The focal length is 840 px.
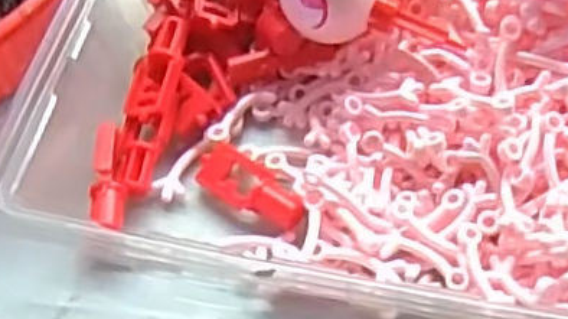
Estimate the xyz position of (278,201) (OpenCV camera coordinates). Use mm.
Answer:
(-1, 13, 268)

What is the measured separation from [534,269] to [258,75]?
0.12 meters

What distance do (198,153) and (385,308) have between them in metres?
0.08

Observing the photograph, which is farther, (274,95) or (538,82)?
(274,95)

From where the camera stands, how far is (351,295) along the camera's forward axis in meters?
0.25

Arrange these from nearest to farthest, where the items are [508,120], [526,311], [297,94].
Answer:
[526,311], [508,120], [297,94]

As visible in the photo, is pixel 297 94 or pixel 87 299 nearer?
pixel 87 299

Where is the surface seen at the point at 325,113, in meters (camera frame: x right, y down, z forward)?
(0.014, -0.016, 0.288)

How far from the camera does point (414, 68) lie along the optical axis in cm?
28.0

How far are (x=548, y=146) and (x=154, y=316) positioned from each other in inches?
5.19

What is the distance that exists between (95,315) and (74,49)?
0.273ft

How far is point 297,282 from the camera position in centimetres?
25.3

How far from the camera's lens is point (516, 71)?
10.71 inches

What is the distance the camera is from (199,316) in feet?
0.86

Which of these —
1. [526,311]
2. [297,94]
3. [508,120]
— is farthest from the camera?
[297,94]

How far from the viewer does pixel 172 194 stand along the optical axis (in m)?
0.28

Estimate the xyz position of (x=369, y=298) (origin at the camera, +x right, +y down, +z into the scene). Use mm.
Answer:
(26, 42, 253)

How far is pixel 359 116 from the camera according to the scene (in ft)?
0.91

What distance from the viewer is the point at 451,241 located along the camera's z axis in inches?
10.07

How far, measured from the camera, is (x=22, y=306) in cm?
26.9

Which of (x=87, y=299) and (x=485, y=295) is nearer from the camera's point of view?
(x=485, y=295)

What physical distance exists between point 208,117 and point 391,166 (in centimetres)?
6.5

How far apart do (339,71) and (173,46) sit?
5.7cm
